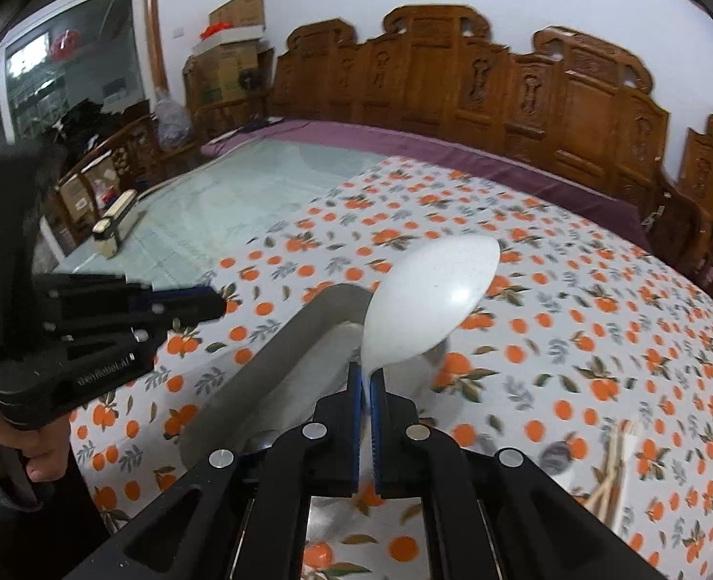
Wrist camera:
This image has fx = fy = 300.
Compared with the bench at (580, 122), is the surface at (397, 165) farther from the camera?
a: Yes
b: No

b

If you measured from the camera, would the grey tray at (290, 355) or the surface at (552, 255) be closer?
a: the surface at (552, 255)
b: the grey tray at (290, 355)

b

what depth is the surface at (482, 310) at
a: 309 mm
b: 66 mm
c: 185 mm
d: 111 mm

a

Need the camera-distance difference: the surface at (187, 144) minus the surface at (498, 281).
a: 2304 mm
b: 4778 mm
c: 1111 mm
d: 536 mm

c

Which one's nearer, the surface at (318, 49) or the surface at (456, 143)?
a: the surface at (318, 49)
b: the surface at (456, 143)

b

